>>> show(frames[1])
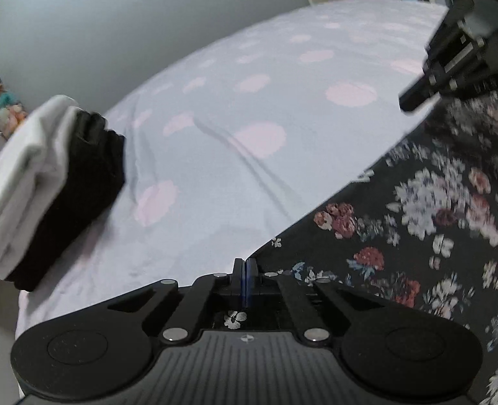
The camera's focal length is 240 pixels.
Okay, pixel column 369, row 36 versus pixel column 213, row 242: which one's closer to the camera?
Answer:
Pixel column 213, row 242.
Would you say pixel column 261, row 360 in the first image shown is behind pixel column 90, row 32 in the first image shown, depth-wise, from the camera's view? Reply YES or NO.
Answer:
NO.
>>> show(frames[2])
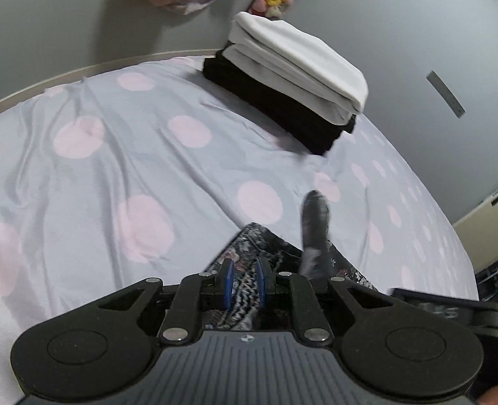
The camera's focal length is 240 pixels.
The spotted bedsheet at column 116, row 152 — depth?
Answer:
About 0.285 meters.
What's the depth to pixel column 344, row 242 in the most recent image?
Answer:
About 0.418 meters.
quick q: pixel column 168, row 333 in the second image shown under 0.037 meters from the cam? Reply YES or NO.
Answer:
NO.
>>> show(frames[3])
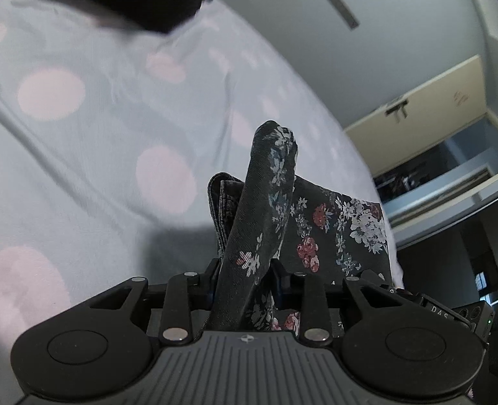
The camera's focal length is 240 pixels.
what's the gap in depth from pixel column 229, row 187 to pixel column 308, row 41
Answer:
About 1.359 meters.
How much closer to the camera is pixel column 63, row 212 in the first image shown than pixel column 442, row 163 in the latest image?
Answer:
2.553 meters.
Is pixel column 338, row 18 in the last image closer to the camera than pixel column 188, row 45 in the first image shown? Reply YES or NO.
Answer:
NO.
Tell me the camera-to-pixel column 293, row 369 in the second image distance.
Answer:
About 0.049 meters.
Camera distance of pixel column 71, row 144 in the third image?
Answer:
About 0.164 meters.
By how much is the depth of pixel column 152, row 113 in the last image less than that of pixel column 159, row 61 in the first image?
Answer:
0.779 meters.
